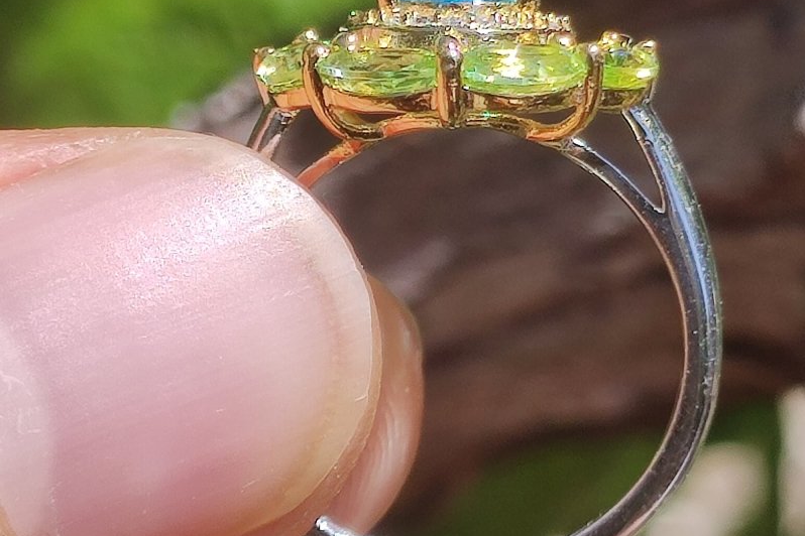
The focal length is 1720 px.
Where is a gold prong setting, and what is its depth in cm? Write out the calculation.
Pixel: (457, 61)
Edge pixels: (253, 65), (657, 61)
Size in the image = sqrt((657 - 253)^2 + (65 - 61)^2) = 404 px
Physical size: about 1.7 cm
Distance from the camera = focal length * physical size / size in the image = 1720 * 1.7 / 404 = 7.2 cm
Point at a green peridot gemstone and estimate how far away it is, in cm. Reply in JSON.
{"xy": [523, 69], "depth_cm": 6.9}
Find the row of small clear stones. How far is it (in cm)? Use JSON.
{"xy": [465, 18], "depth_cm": 7.3}
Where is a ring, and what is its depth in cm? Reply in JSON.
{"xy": [539, 97], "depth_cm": 7.0}
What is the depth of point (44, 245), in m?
0.068
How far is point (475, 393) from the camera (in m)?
0.101
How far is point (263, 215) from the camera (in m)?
0.070
